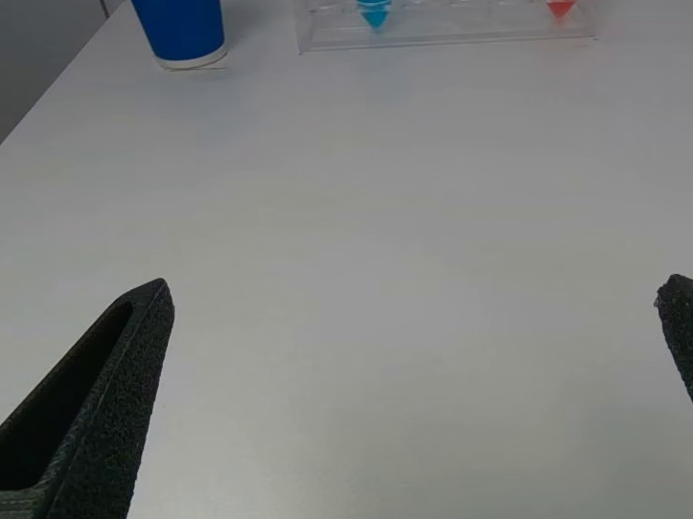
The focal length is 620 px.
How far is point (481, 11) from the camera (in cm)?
50.4
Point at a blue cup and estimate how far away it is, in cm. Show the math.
Position in the image: (177, 6)
Opposite edges: (141, 23), (222, 13)
Size in pixels = sqrt((222 - 141)**2 + (23 - 13)**2) = 82 px
Physical size ~ 6.3 cm
Distance = focal length * physical size / size in pixels = 620 * 6.3 / 82 = 47.6 cm
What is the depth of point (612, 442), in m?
0.244
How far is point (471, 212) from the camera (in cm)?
35.2
